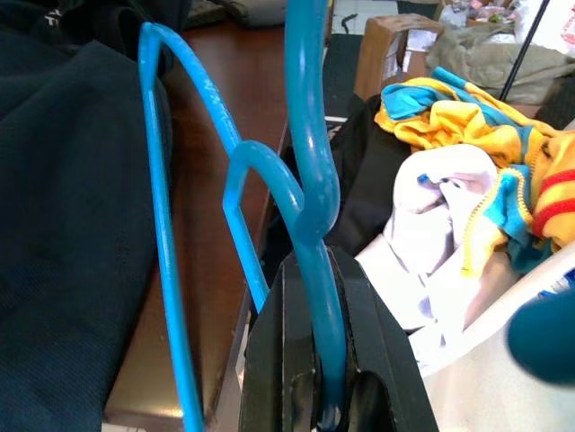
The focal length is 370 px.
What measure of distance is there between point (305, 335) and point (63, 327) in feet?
0.39

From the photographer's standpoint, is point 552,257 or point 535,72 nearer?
point 552,257

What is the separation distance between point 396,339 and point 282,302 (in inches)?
0.94

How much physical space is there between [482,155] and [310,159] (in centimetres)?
34.3

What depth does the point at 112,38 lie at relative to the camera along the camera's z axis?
0.27 meters

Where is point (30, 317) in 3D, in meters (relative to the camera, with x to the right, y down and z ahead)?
(-0.097, 0.041, 0.137)

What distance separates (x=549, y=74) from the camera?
114.0cm

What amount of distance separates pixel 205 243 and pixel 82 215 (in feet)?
0.20

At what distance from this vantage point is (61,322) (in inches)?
5.59

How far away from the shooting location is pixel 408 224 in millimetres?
351

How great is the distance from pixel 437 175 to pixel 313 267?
0.33 metres

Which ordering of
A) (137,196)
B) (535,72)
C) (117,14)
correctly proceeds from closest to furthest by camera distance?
1. (137,196)
2. (117,14)
3. (535,72)

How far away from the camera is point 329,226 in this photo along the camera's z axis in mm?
67

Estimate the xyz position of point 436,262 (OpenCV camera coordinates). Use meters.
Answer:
(0.141, 0.051, 0.342)

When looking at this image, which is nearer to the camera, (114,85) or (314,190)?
(314,190)

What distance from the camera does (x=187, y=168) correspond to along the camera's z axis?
0.768 ft

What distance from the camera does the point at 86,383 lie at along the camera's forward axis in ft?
0.46

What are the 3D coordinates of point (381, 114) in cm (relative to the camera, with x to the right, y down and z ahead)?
(12.0, -11.7, 45.9)

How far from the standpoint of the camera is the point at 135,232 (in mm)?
179

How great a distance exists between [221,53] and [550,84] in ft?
3.89

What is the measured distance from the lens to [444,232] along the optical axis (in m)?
0.35

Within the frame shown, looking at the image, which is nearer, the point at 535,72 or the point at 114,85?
the point at 114,85

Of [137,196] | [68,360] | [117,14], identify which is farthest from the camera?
[117,14]
